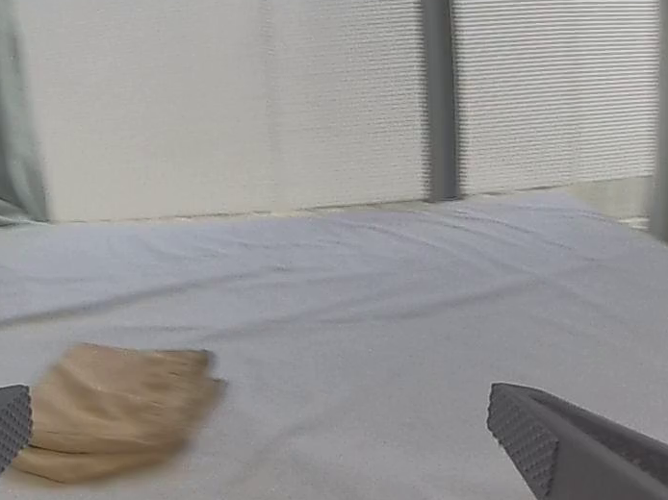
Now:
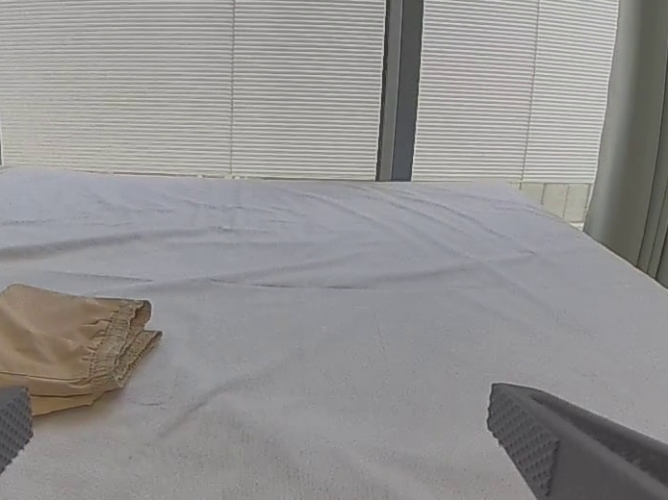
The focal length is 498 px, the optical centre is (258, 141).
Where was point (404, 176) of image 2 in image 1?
[457, 192]
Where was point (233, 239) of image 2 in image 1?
[290, 277]
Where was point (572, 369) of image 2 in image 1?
[645, 379]
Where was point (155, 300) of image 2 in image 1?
[217, 348]
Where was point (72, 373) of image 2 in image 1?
[140, 428]
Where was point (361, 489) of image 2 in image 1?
out of view
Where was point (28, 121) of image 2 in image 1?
[78, 176]
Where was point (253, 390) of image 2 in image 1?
[322, 431]
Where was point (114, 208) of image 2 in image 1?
[169, 255]
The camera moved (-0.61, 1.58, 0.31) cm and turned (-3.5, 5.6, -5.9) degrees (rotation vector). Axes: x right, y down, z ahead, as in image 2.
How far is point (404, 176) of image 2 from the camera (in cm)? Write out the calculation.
Match in image 1: (457, 192)
Lens distortion: too large to triangulate
Depth by eye ≈ 151.2 cm
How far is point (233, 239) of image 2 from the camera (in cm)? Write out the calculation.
Match in image 1: (290, 277)
Lens distortion: small
Corrected for the turn = (290, 277) rotated by (3.5, -5.6, 5.9) degrees = (229, 245)
Disparity in y = 245 - 239 = 6 px, too small to triangulate
Depth by eye ≈ 101.2 cm
